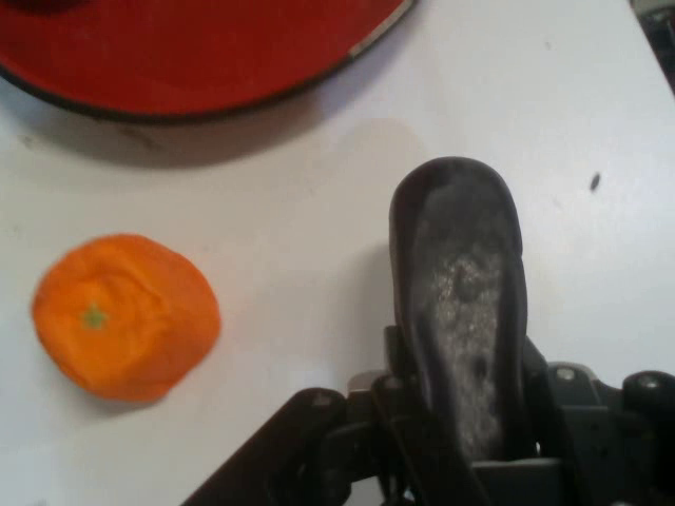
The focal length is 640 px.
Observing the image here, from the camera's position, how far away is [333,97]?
0.897 feet

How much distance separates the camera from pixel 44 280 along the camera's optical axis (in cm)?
21.7

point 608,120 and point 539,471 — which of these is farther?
point 608,120

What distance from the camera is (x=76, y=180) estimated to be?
0.276 metres

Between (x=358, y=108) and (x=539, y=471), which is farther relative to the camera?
(x=358, y=108)

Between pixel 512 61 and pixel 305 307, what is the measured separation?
13.6 cm

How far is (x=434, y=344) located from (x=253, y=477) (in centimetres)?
6.1

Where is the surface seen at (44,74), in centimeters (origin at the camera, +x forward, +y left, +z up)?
(25.7, 11.7, 7.1)

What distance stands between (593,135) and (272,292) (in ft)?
0.480

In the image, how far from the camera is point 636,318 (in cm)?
24.5

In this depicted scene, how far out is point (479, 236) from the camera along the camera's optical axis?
0.168 meters

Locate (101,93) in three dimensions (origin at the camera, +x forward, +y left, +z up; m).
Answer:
(0.254, 0.093, 0.063)

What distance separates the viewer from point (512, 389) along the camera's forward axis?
14.6cm

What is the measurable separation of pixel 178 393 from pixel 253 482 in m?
0.157

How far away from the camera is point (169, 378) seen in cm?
23.1

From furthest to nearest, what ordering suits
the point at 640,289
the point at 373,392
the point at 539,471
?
the point at 640,289 → the point at 373,392 → the point at 539,471

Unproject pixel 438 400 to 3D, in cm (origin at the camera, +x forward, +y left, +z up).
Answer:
(14.5, -2.3, -3.4)

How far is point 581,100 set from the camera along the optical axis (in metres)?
0.268

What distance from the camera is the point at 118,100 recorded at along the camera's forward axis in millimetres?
248

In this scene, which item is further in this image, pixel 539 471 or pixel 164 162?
pixel 164 162

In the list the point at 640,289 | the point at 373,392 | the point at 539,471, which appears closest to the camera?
the point at 539,471

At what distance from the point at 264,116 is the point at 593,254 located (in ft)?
0.479

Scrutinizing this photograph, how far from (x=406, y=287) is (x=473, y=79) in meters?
0.144
